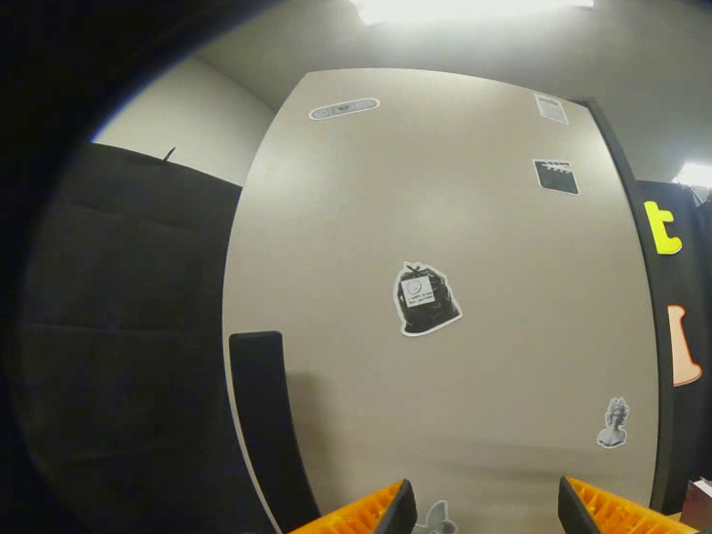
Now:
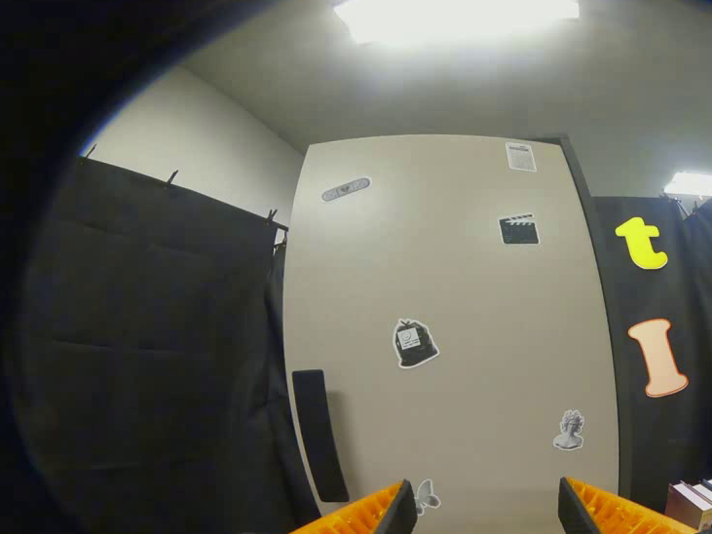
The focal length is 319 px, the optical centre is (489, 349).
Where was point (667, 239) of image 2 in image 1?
[681, 225]
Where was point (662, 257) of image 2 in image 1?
[677, 243]
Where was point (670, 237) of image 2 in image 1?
[684, 223]
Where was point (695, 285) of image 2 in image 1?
[710, 273]
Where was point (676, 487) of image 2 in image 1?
[696, 484]
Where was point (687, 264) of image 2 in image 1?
[701, 252]
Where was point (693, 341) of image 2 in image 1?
[708, 331]
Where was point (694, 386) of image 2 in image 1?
[708, 377]
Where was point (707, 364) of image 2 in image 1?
out of view
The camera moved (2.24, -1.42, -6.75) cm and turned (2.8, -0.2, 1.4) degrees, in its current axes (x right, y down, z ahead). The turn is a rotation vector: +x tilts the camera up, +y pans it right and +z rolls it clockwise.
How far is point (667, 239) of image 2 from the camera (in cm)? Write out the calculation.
In image 1: (681, 225)
Lens distortion: too large to triangulate
Depth ≈ 124.0 cm
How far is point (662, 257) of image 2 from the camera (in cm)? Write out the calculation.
In image 1: (677, 243)
Lens distortion: too large to triangulate
Depth ≈ 120.5 cm
